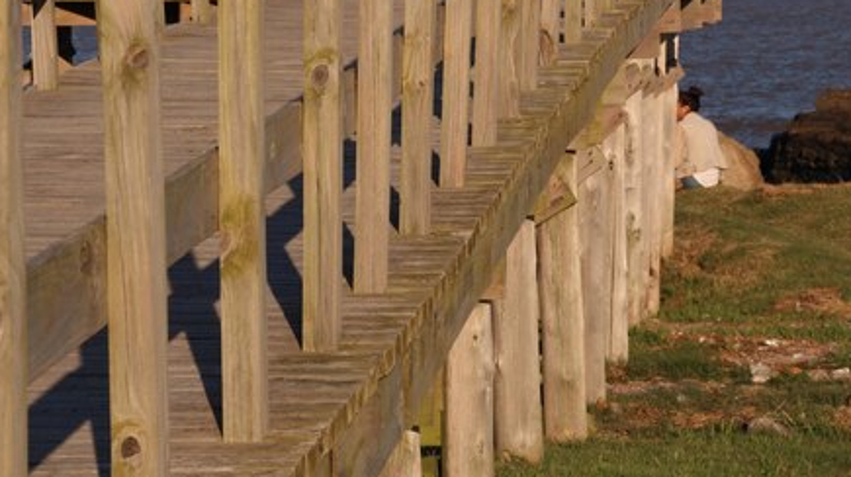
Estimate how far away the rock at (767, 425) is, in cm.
1285.9
